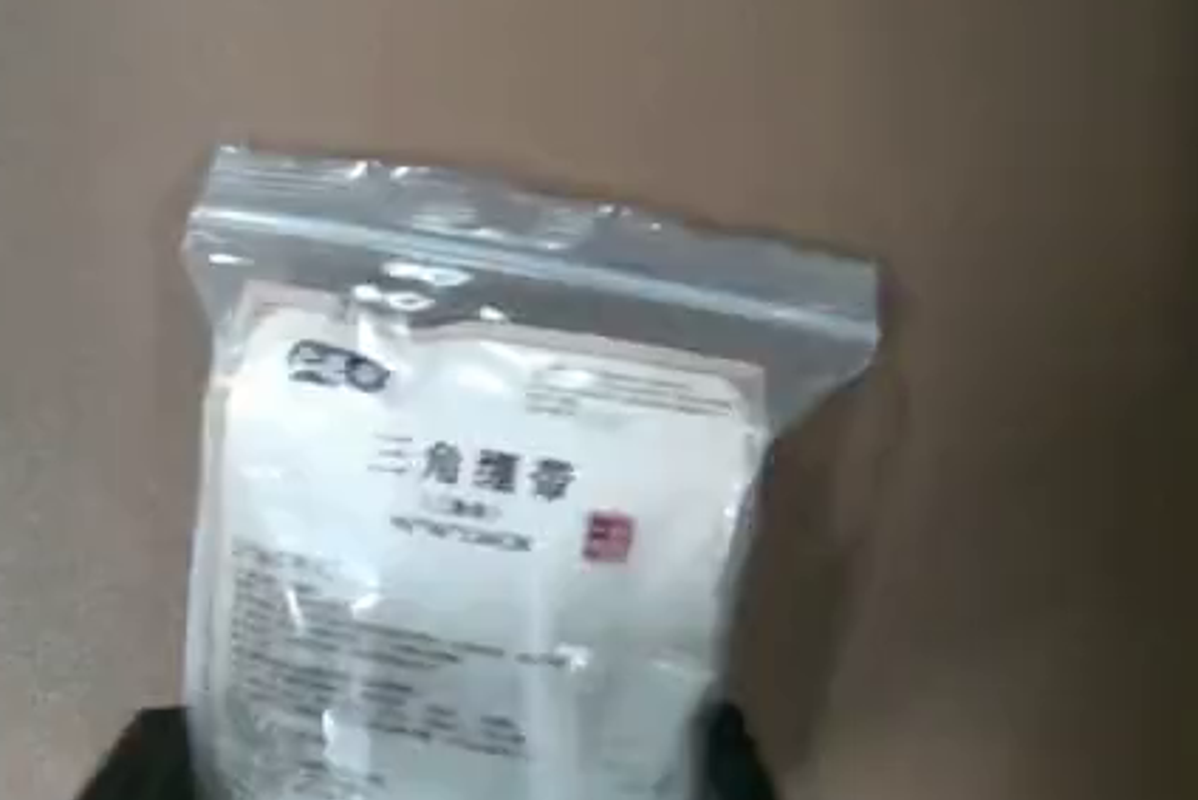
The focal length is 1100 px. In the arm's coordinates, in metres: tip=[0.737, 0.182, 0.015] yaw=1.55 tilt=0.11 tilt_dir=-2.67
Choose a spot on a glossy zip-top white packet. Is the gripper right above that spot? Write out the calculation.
Glossy zip-top white packet: at (478, 631)
Spot straight below the gripper: (446, 735)
Error right in the picture: about 0.007 m
Error up in the picture: about 0.020 m
Picture right, in the arm's axes = (cos(yaw), sin(yaw)) = (cos(1.55), sin(1.55)) = (0.021, 1.000)
Picture up, in the arm's axes = (-sin(yaw), cos(yaw)) = (-1.000, 0.021)
Move = error right * picture right + error up * picture up = 0.007 * (0.021, 1.000) + 0.020 * (-1.000, 0.021) = (-0.020, 0.007) m
Target = tip + move = (0.737, 0.182) + (-0.020, 0.007) = (0.717, 0.189) m
Distance to move = sqrt((-0.020)^2 + 0.007^2) = 0.021 m
Lined up (within 0.02 m)? 0.021 >= 0.02, so no
